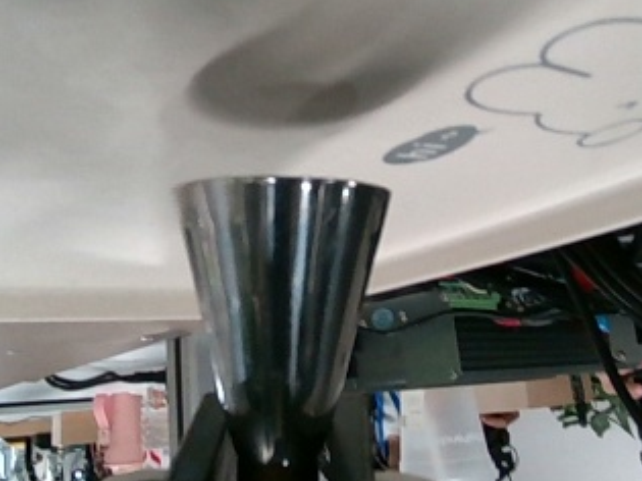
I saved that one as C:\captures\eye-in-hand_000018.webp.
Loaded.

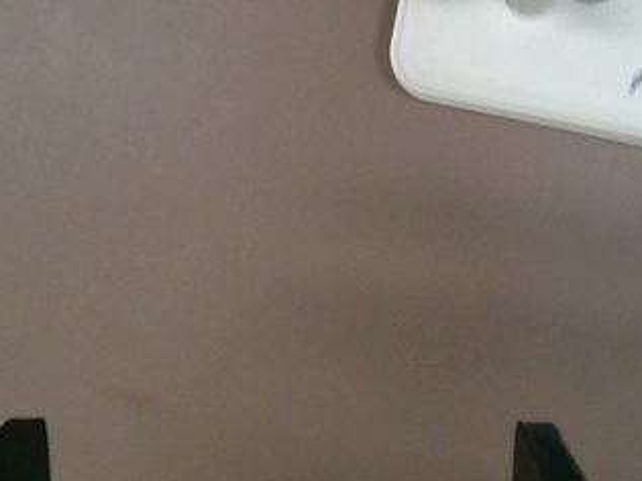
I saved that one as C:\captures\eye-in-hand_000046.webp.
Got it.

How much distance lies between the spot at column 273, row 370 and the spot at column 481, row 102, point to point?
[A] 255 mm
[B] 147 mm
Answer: [A]
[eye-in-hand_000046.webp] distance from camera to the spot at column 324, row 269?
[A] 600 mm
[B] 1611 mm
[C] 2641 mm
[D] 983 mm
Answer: [A]
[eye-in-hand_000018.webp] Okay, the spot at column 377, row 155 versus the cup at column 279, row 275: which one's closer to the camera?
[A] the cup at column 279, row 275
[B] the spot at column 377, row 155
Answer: [A]
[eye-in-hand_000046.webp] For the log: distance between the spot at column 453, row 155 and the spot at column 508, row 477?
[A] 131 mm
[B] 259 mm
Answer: [B]
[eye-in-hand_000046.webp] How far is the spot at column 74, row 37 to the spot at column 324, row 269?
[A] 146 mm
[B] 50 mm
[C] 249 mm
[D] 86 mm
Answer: [C]
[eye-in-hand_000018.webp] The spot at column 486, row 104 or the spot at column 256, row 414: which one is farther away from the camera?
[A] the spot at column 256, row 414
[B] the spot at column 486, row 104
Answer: [B]
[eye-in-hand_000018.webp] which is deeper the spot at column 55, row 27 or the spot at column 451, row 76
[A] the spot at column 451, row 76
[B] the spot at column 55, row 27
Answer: [A]
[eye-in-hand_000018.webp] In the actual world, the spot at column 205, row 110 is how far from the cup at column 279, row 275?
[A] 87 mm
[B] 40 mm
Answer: [B]
